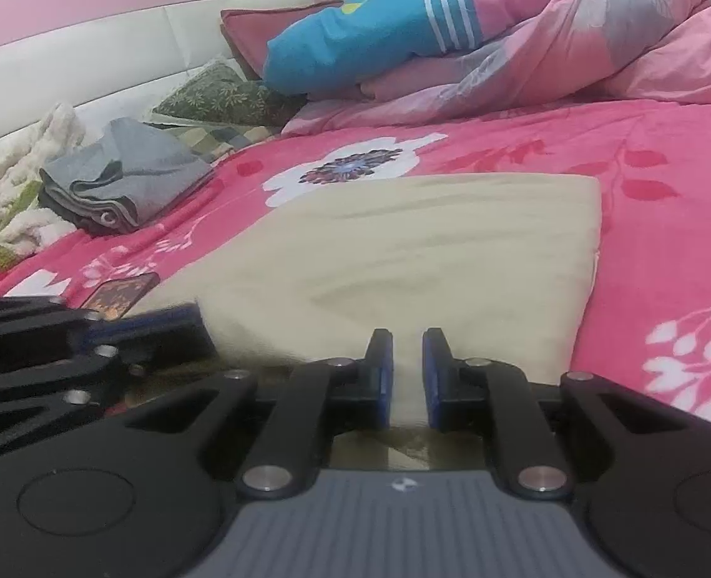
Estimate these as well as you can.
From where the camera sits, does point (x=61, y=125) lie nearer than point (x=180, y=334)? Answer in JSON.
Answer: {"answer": false}
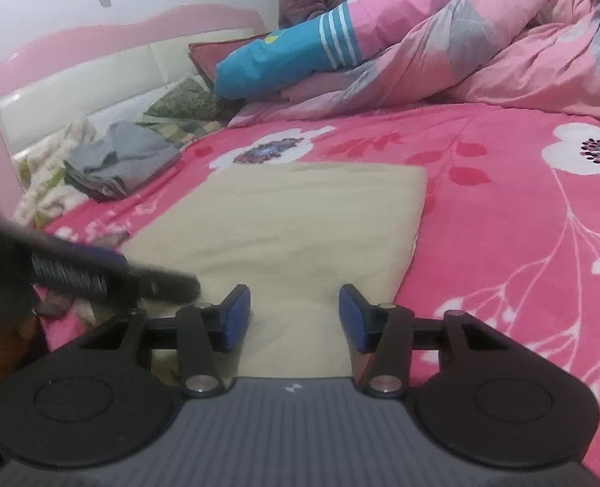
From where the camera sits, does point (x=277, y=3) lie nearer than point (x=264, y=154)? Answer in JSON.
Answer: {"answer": false}
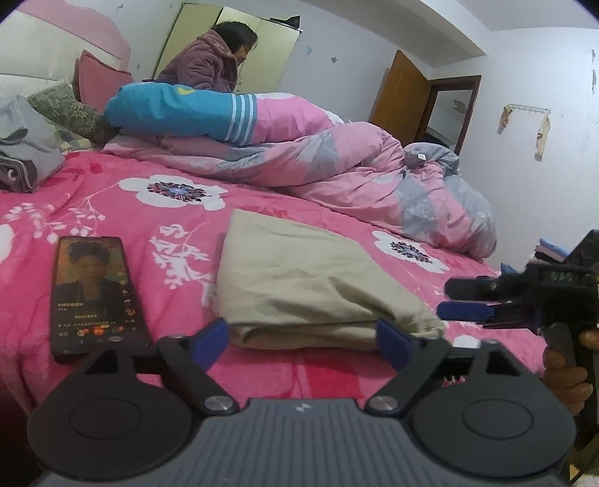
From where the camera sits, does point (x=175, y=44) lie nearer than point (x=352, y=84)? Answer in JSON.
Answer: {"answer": true}
